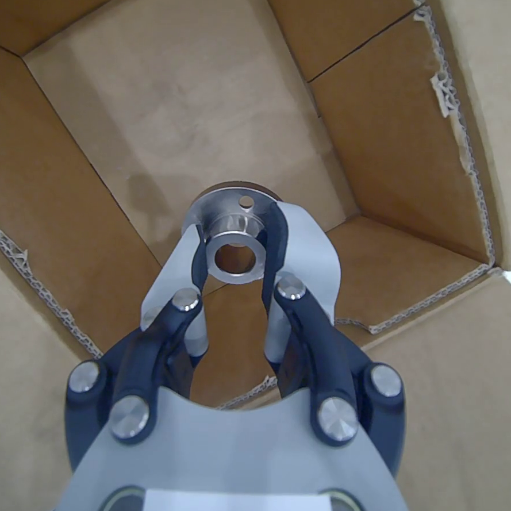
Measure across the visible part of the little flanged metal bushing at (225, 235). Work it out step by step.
Actual span ≈ 4.6 cm
Endpoints: (217, 278), (237, 182)
Span in pixels = √((237 - 217)² + (278 - 182)²) = 98 px
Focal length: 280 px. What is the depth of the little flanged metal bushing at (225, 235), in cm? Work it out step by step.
Depth = focal length × actual span / span in pixels = 280 × 4.6 / 98 = 13.1 cm
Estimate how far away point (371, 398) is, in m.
0.07
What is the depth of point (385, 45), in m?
0.15
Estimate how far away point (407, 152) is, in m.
0.18
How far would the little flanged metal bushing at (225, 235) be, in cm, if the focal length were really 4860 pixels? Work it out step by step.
Depth = focal length × actual span / span in pixels = 4860 × 4.6 / 98 = 228.1 cm
